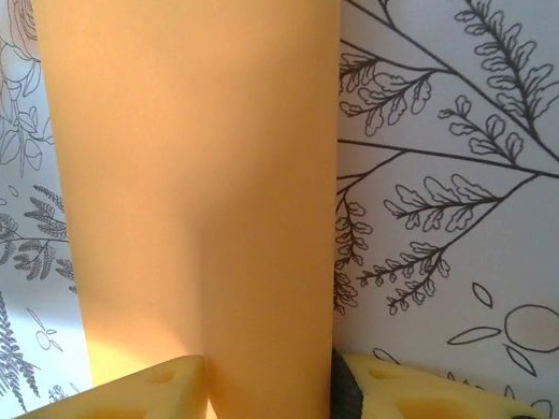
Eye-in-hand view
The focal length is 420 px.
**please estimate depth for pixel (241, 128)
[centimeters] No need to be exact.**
8

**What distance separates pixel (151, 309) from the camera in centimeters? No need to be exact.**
10

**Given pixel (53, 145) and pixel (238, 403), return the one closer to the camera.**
pixel (238, 403)

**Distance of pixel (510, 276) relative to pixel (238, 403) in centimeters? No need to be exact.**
6

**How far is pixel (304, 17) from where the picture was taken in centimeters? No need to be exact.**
7

